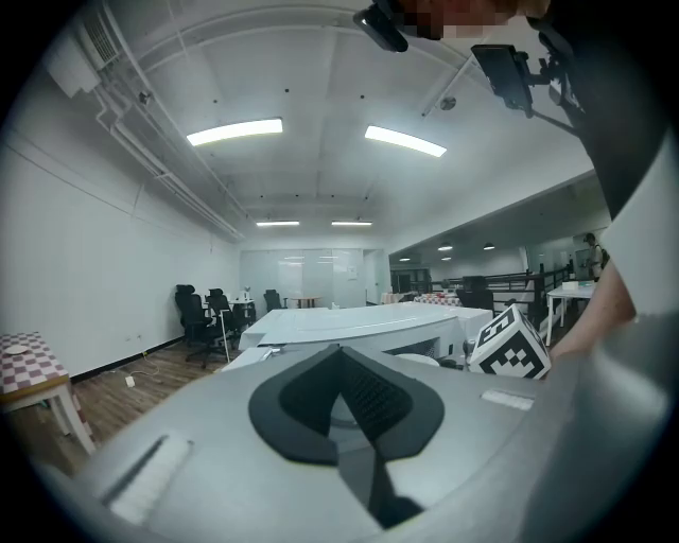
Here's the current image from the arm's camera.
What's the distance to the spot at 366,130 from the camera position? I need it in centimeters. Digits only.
158.5
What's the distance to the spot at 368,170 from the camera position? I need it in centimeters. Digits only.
363.1
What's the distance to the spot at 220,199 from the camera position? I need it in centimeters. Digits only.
395.8
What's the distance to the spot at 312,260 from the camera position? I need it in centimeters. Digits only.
580.2
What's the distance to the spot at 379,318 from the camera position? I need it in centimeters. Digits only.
33.2
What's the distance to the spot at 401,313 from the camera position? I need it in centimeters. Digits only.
37.5
